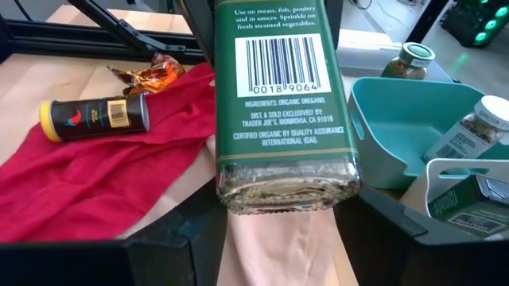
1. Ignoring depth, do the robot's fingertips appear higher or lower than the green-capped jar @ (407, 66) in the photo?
lower
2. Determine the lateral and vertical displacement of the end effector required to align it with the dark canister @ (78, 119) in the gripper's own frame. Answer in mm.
209 millimeters left, then 21 millimeters down
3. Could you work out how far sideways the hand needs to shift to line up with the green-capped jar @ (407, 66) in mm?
198 millimeters right
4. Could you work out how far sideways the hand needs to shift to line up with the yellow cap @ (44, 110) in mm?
244 millimeters left
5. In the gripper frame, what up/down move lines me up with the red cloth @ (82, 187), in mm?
78 millimeters down
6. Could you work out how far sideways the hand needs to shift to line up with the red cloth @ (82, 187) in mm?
188 millimeters left
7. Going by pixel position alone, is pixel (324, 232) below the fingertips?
yes
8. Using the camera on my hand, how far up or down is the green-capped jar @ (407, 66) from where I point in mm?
30 millimeters up
